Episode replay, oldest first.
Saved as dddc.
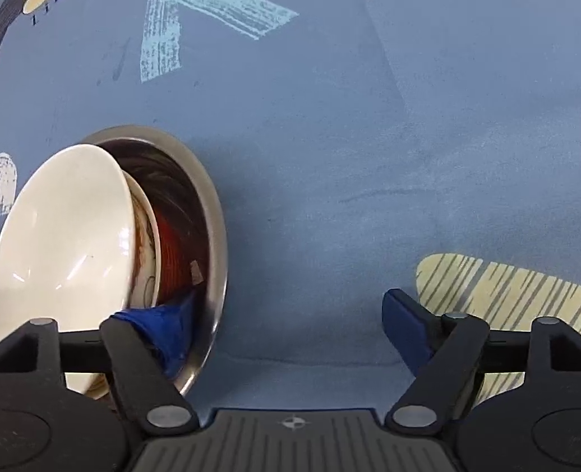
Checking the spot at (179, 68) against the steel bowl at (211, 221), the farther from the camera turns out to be the spot at (179, 68).
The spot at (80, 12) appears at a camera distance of 33.8 cm.
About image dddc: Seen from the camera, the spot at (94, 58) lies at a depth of 29.5 cm.
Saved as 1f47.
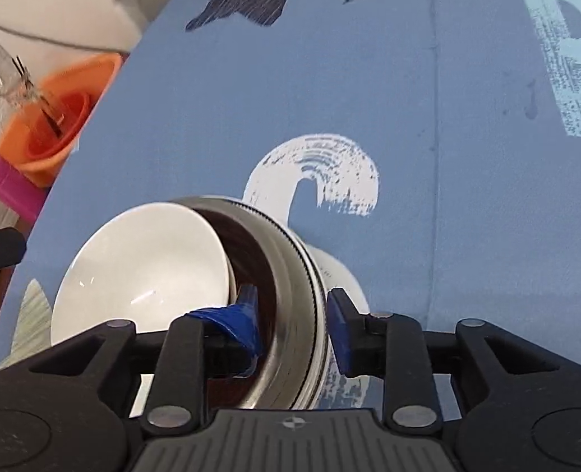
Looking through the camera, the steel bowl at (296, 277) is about 21.3 cm away.
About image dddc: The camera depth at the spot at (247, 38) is 23.7 cm.
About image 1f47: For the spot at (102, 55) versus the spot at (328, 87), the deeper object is the spot at (102, 55).
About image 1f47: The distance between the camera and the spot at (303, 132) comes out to 32.1 cm.
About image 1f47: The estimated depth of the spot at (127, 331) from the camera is 8.9 cm.
